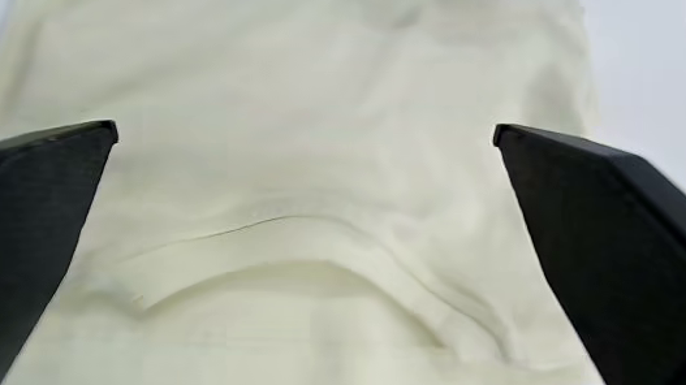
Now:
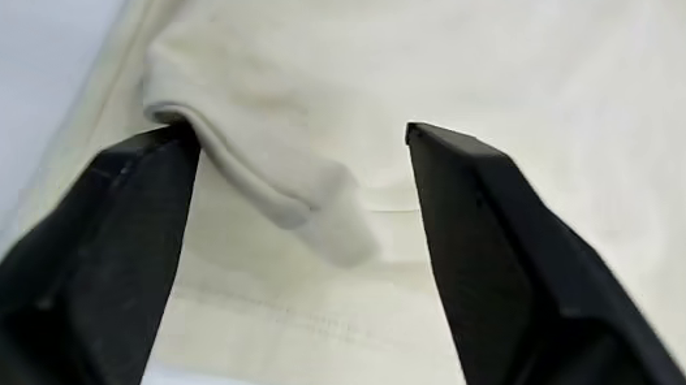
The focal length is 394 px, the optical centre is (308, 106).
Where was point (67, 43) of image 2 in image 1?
out of view
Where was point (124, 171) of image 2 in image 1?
on the gripper
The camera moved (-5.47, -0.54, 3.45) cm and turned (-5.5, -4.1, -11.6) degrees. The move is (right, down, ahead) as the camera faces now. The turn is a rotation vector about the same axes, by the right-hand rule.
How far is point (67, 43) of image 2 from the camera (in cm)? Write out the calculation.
Same point in image 1: out of view, so can't triangulate
Depth ≈ 10.8 cm
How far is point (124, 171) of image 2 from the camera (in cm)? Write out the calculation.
Same point in image 1: it moves with the camera, so can't triangulate
Depth ≈ 6.5 cm
